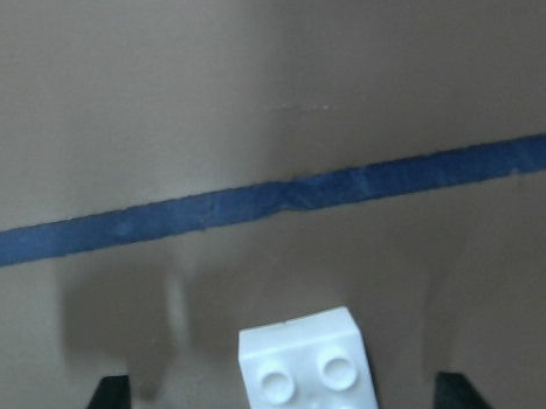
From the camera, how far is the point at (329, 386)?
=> 5.7 in
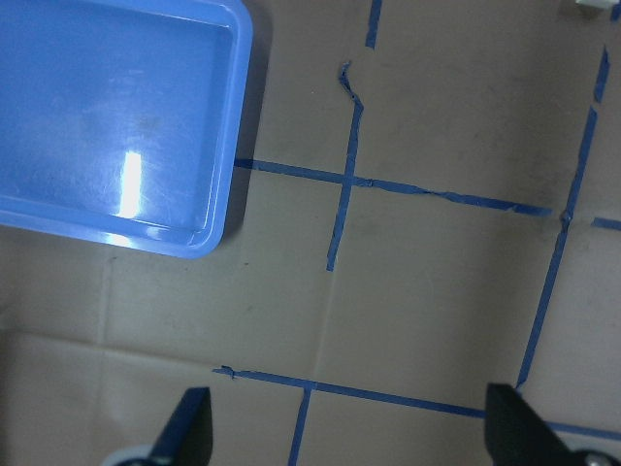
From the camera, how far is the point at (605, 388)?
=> 20.2 in
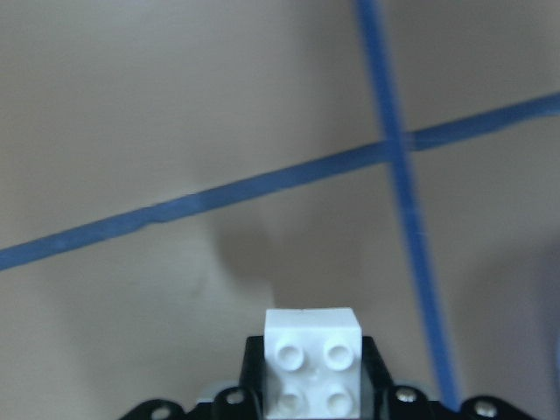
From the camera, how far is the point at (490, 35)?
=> 7.6 in
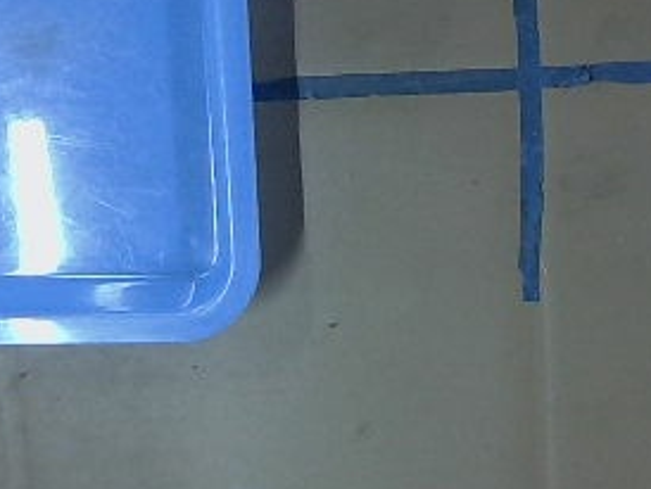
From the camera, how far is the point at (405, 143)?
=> 19.3 in
